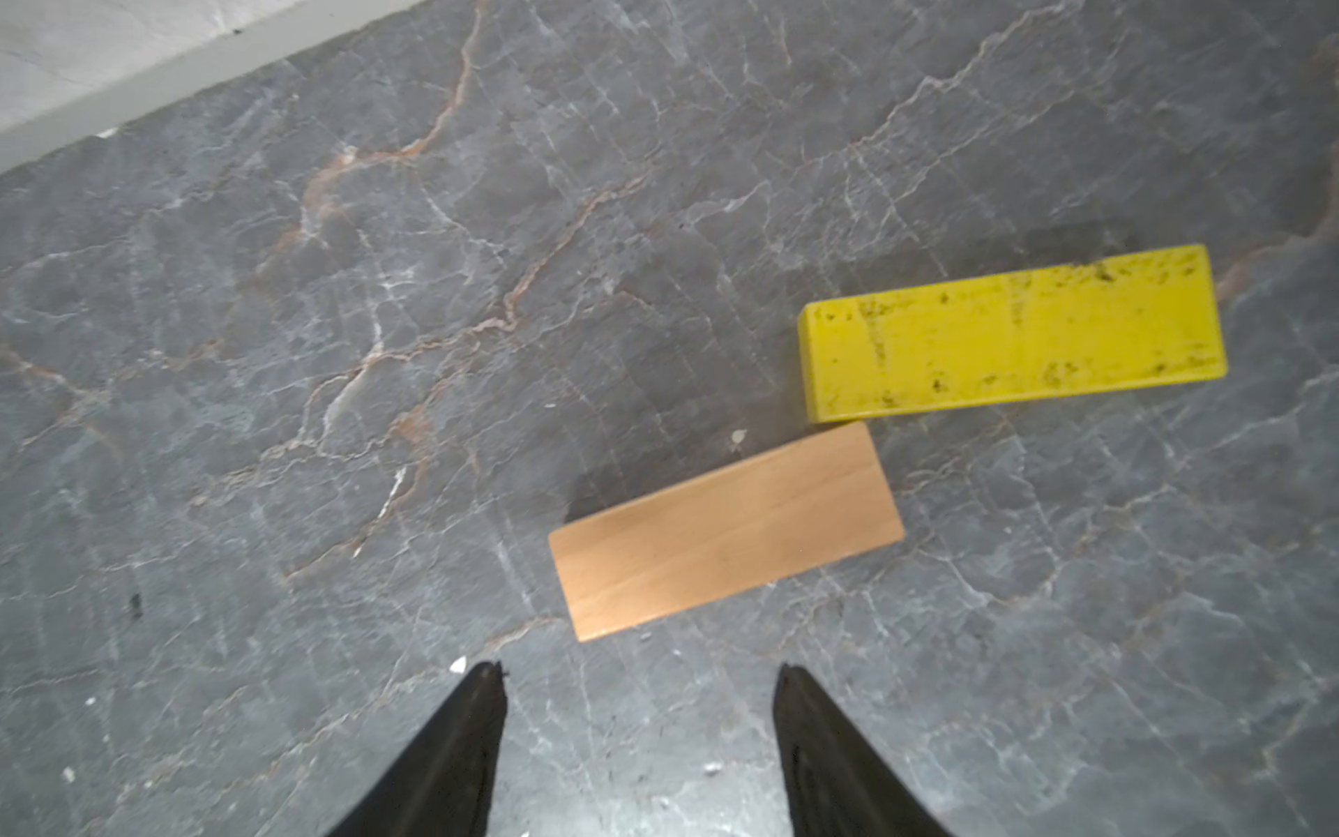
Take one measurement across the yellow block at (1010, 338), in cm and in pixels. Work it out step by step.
Physical size ≈ 2.9 cm
Edges: (1002, 274), (1018, 400)
Apparent size = sqrt((1018 - 1002)^2 + (400 - 274)^2) = 127 px
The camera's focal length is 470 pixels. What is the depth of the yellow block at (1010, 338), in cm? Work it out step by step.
Depth = focal length * physical size / apparent size = 470 * 2.9 / 127 = 10.7 cm
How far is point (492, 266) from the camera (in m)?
0.154
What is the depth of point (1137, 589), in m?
0.121
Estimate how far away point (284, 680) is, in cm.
15.9
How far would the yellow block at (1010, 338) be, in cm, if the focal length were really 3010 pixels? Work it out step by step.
Depth = focal length * physical size / apparent size = 3010 * 2.9 / 127 = 68.7 cm
